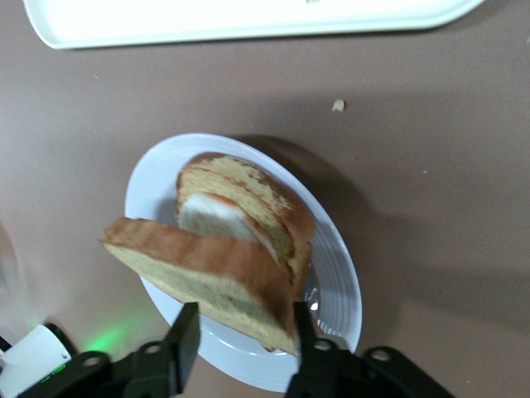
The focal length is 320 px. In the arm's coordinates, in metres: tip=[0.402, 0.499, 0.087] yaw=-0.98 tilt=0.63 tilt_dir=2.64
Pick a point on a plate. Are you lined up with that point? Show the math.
Plate: pixel (339, 274)
Where the gripper would land if lowered vertically: (245, 317)
Gap right in the image ≈ 0.030 m
Gap up in the image ≈ 0.003 m
Image right, in the arm's axes = (cos(yaw), sin(yaw)) = (cos(-0.98), sin(-0.98)) = (0.557, -0.830)
Image up, in the arm's axes = (-sin(yaw), cos(yaw)) = (0.830, 0.557)
Move = gap right * image right + gap up * image up = 0.030 * (0.557, -0.830) + 0.003 * (0.830, 0.557) = (0.019, -0.023) m
Goal = tip + move = (0.402, 0.499) + (0.019, -0.023) = (0.421, 0.476) m
Distance to move = sqrt(0.019^2 + (-0.023)^2) = 0.030 m
Lined up (within 0.02 m)? 0.030 >= 0.02, so no
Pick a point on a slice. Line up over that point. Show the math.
Slice: pixel (207, 274)
Where the gripper would land if lowered vertically: (245, 317)
Gap right in the image ≈ -0.008 m
Gap up in the image ≈ 0.033 m
Image right, in the arm's axes = (cos(yaw), sin(yaw)) = (cos(-0.98), sin(-0.98)) = (0.557, -0.830)
Image up, in the arm's axes = (-sin(yaw), cos(yaw)) = (0.830, 0.557)
Move = gap right * image right + gap up * image up = -0.008 * (0.557, -0.830) + 0.033 * (0.830, 0.557) = (0.023, 0.025) m
Goal = tip + move = (0.402, 0.499) + (0.023, 0.025) = (0.425, 0.524) m
Distance to move = sqrt(0.023^2 + 0.025^2) = 0.034 m
Already lined up (within 0.02 m)? 0.034 >= 0.02, so no
